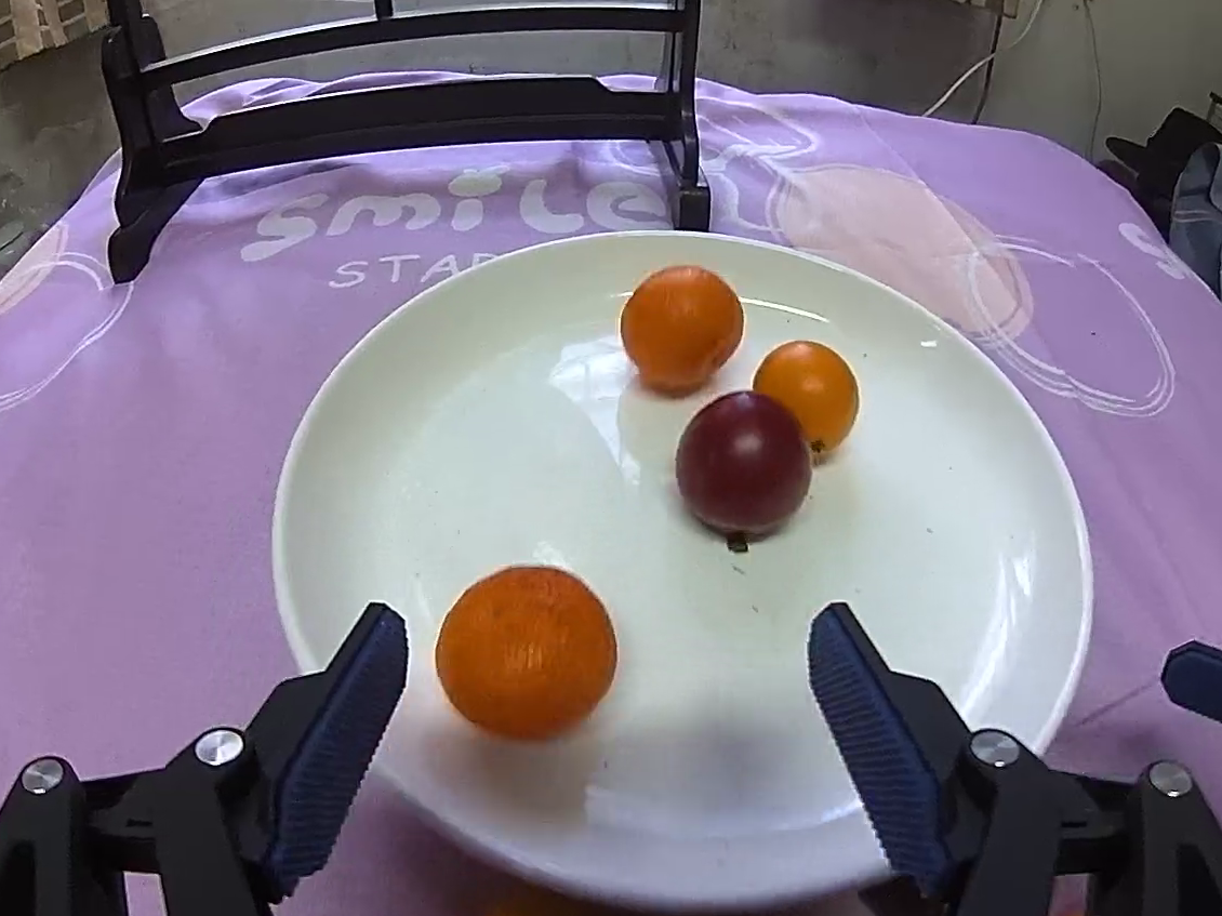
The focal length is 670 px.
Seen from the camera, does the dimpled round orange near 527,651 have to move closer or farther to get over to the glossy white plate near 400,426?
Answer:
farther
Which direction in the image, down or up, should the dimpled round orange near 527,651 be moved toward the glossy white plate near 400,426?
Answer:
up
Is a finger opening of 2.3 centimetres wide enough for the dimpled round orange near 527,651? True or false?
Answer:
false
